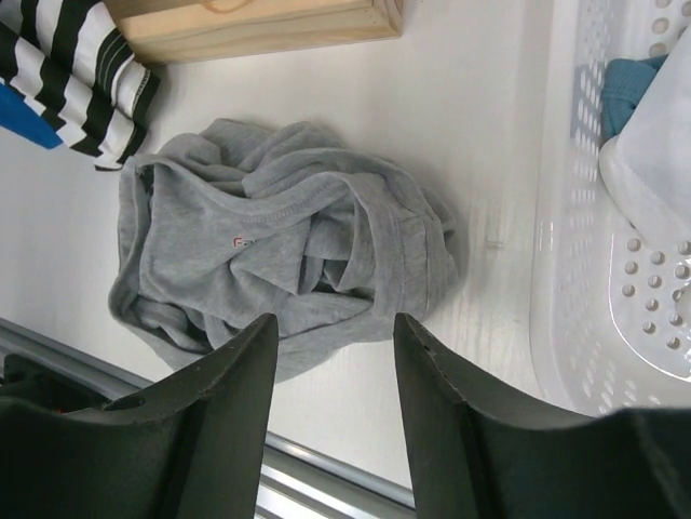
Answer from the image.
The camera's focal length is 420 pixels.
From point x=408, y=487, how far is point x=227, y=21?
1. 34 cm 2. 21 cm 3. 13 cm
1. 34 cm
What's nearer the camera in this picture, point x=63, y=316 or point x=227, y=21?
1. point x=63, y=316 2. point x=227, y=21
2. point x=227, y=21
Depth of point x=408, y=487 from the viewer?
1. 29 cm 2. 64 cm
1. 29 cm
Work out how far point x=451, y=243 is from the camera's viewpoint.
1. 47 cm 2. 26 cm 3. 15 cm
2. 26 cm
